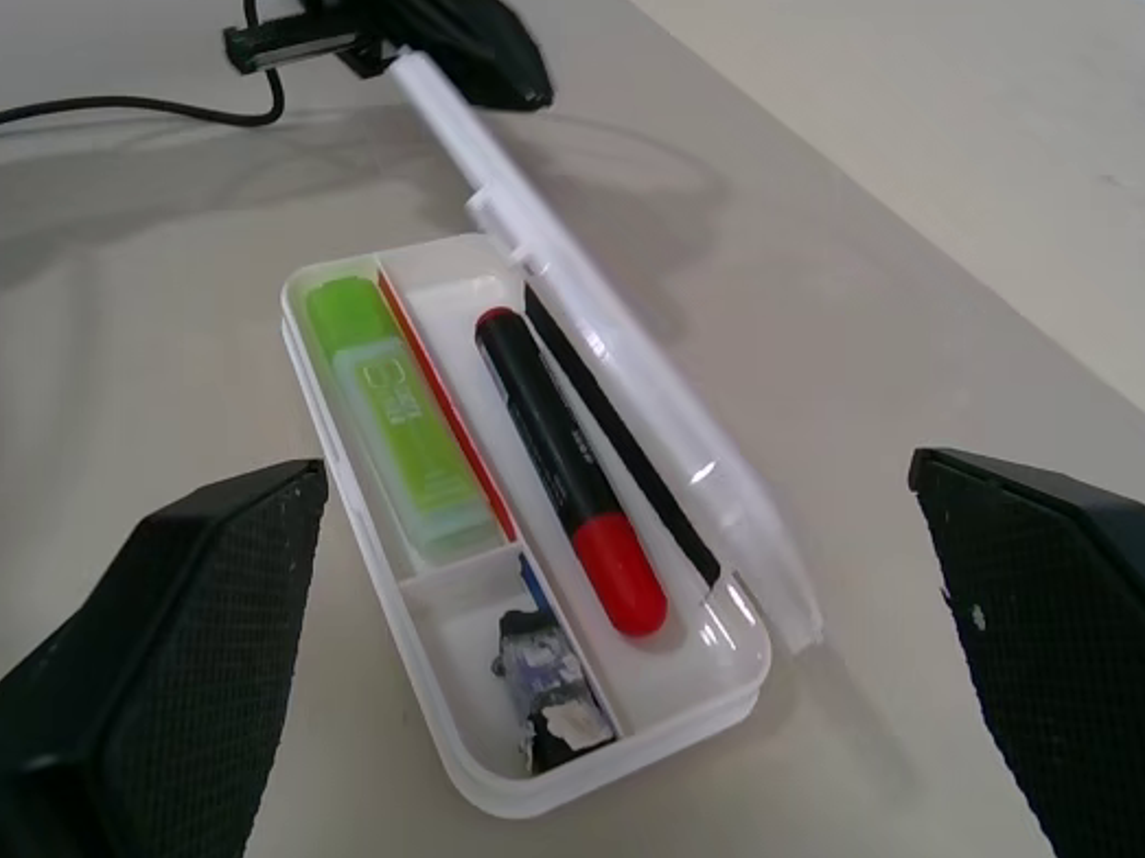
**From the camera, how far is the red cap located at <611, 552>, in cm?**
24.2cm.

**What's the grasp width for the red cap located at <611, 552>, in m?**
0.016m.

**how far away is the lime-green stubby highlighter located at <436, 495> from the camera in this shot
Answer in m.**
0.255m.

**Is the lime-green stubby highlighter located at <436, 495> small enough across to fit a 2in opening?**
Yes.

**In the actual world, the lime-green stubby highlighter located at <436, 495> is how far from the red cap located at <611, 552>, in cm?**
5.4cm.

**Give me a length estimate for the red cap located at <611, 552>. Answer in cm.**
3.5cm.

